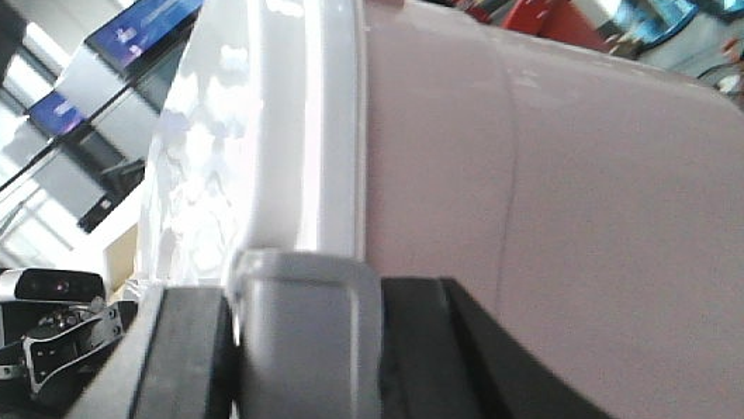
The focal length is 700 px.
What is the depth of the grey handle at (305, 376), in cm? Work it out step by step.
Real size: about 1.8 cm
Edge pixels: (240, 376), (378, 376)
Size in the image = 378 - 240 = 138 px
Distance from the camera = focal length * real size / size in the image = 700 * 1.8 / 138 = 9.1 cm
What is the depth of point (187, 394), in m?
0.081
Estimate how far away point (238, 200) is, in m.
0.132
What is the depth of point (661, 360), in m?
0.152
